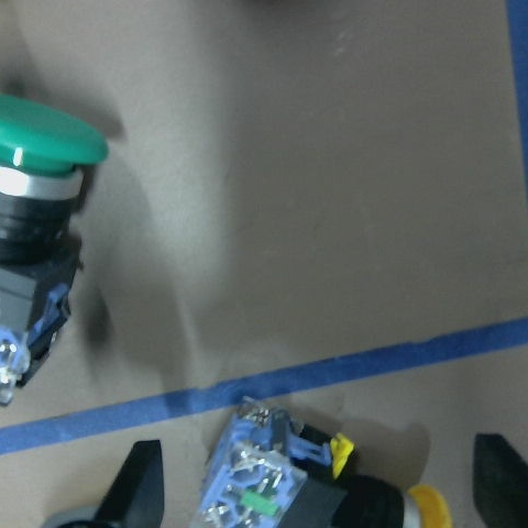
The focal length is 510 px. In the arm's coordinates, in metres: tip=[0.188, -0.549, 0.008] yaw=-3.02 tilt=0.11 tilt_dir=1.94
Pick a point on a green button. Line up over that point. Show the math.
Green button: at (25, 134)
Spot straight below the gripper: (309, 422)
Offset right in the image ≈ -0.070 m
Offset up in the image ≈ 0.097 m
Image right, in the arm's axes = (cos(yaw), sin(yaw)) = (cos(-3.02), sin(-3.02)) = (-0.993, -0.121)
Image up, in the arm's axes = (-sin(yaw), cos(yaw)) = (0.121, -0.993)
Move = offset right × image right + offset up × image up = -0.070 × (-0.993, -0.121) + 0.097 × (0.121, -0.993) = (0.081, -0.088) m
Goal = tip + move = (0.188, -0.549) + (0.081, -0.088) = (0.269, -0.637) m
Distance to move = √(0.081² + (-0.088)²) = 0.120 m
Already lined up (within 0.02 m)? 0.120 ≥ 0.02, so no
